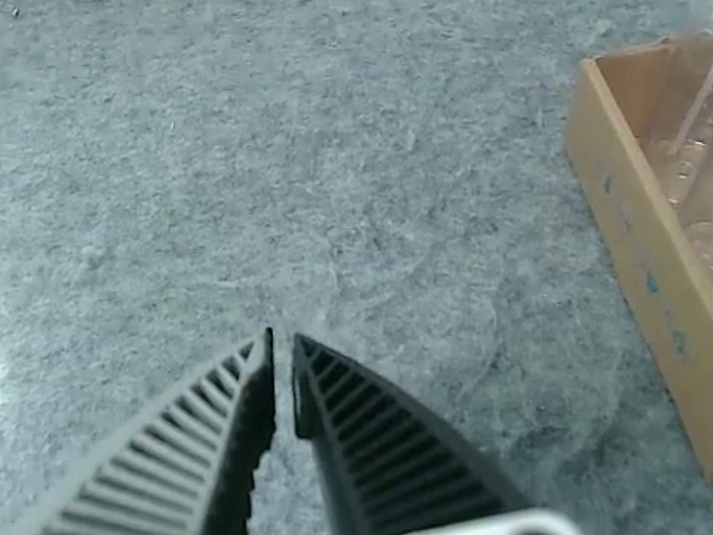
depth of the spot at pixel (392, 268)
30 cm
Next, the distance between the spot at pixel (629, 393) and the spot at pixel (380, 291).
11 cm
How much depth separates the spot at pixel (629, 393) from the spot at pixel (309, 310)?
4 cm
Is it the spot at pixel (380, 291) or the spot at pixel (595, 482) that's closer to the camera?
the spot at pixel (595, 482)
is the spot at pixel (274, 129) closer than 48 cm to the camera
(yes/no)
yes
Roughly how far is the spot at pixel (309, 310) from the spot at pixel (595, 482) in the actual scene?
13 cm
